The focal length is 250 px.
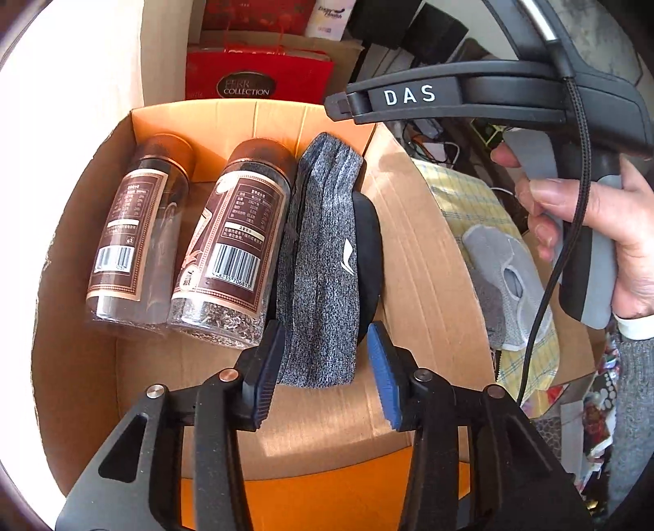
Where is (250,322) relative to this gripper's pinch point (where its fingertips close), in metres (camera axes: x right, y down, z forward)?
(-0.042, -0.001, 0.005)

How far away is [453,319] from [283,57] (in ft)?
1.601

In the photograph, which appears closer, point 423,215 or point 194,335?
point 194,335

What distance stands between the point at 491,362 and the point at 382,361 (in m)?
0.087

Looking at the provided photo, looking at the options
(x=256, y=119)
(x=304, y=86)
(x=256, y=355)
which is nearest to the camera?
(x=256, y=355)

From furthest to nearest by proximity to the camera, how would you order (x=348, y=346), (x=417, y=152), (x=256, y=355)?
(x=417, y=152) → (x=348, y=346) → (x=256, y=355)

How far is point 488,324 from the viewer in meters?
0.214

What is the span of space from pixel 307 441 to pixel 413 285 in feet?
0.474

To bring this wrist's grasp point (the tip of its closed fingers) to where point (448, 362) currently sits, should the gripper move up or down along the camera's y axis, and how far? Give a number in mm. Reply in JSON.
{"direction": "down", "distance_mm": 33}

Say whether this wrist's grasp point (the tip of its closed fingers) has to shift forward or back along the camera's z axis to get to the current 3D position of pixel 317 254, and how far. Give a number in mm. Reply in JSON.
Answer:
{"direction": "forward", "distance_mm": 76}

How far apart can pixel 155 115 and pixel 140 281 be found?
0.478 feet

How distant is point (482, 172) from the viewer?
62.8 cm

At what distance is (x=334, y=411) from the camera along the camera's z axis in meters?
0.167

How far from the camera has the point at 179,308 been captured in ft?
0.397

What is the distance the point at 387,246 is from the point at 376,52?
889 mm

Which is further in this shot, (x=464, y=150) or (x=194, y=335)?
(x=464, y=150)

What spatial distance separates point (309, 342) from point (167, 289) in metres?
0.102

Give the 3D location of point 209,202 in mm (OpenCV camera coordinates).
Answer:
(-81, -43, 161)

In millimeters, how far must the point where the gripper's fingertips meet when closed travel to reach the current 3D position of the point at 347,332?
45

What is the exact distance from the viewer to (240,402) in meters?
0.062

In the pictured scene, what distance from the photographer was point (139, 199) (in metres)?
0.134

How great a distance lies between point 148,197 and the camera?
13.8cm

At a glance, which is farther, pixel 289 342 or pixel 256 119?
pixel 256 119

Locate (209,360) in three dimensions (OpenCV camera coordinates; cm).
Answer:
(-8.4, 7.1, 16.0)

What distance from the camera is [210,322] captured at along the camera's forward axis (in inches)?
4.71

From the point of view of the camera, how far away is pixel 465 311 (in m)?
0.142

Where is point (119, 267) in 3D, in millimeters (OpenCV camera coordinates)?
(-119, 3, 111)
